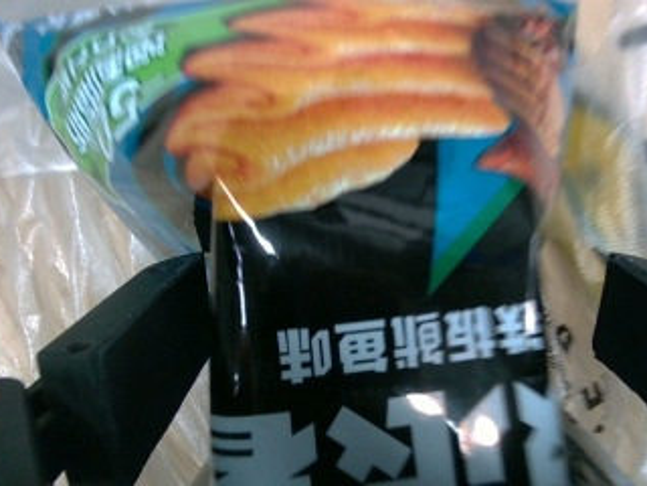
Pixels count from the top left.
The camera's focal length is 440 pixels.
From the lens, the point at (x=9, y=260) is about 0.149 m away.
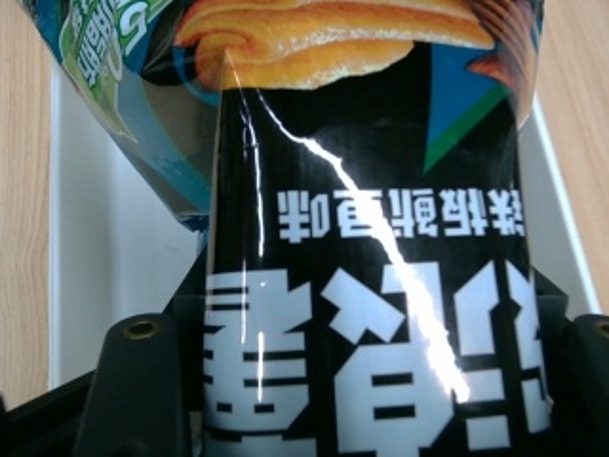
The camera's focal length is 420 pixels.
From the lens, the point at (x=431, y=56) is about 0.065 m away.
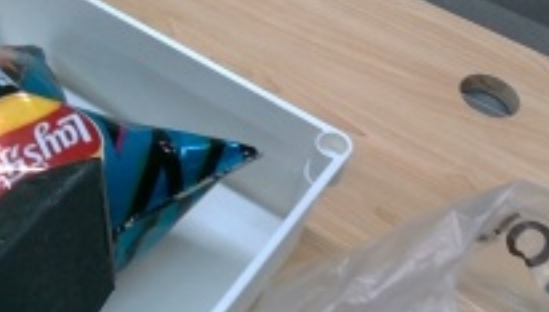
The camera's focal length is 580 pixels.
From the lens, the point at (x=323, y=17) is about 0.495 m away.
